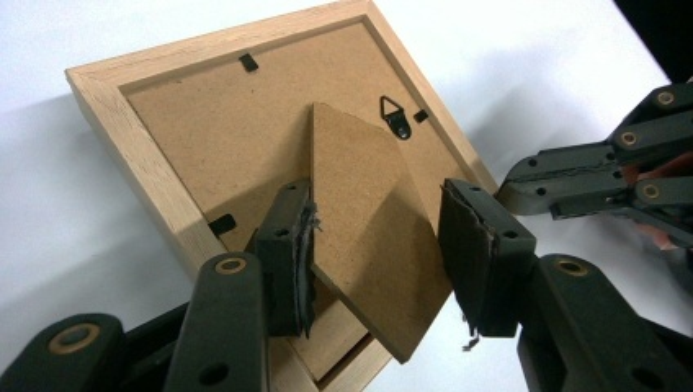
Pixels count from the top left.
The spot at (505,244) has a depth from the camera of 6 cm.
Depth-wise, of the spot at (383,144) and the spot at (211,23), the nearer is the spot at (383,144).
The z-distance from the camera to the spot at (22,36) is 12 cm.
